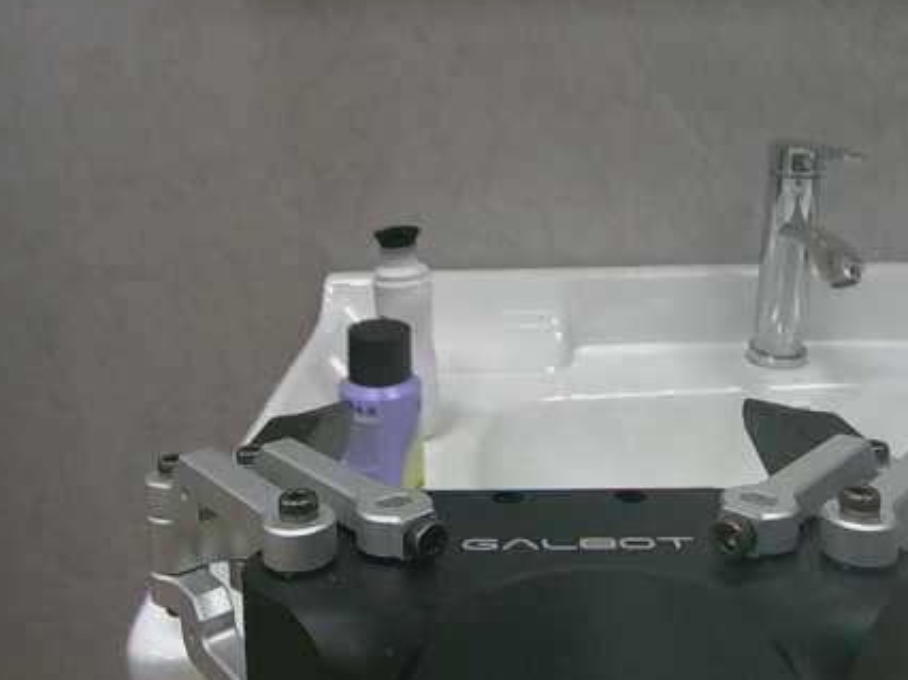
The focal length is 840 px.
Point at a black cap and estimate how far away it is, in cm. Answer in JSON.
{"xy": [378, 342], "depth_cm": 41.6}
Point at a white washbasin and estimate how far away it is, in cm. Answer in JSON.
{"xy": [585, 378], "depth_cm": 68.2}
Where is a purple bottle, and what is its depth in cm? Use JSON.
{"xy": [382, 389], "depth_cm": 41.6}
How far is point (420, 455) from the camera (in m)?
0.440
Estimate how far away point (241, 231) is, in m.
0.732
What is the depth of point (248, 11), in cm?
68.5
